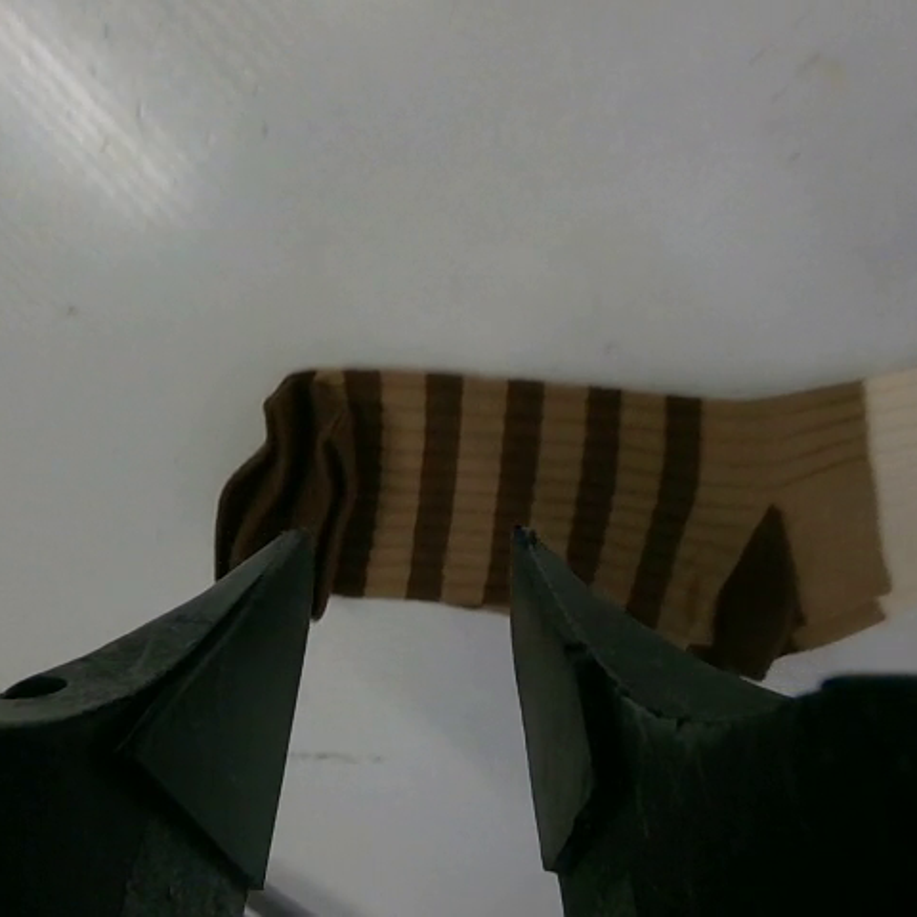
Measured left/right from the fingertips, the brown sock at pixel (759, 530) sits 10.6 centimetres to the right.
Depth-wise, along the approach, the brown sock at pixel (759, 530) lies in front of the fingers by 5.0 centimetres.
